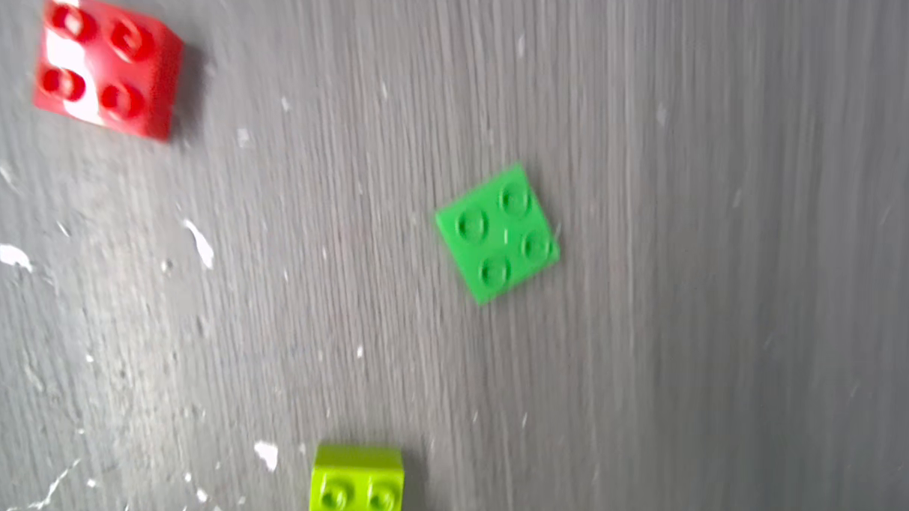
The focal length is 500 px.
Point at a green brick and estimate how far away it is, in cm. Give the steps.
Location: (494, 226)
Opposite edges: (475, 189), (524, 280)
Size in pixels = √((524 - 475)² + (280 - 189)²) = 103 px
Real size ≈ 3.2 cm
Depth = focal length · real size / size in pixels = 500 · 3.2 / 103 = 15.5 cm
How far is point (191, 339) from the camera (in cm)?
17.8
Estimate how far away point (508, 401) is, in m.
0.19
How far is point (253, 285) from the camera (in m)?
0.18
